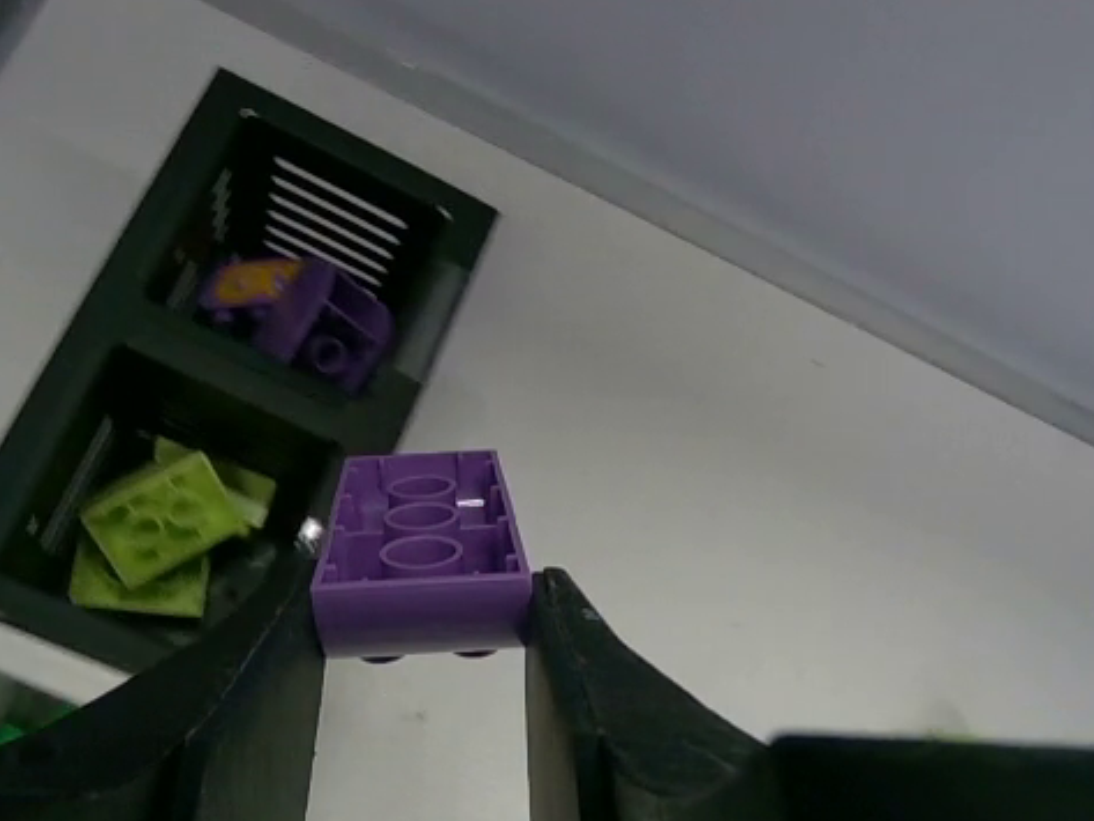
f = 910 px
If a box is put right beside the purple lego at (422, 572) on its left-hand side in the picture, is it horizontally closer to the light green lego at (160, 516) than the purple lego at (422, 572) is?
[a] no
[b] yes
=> b
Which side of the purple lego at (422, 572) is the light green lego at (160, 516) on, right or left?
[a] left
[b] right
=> a
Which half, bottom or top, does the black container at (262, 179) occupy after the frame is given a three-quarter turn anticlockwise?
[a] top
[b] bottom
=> a
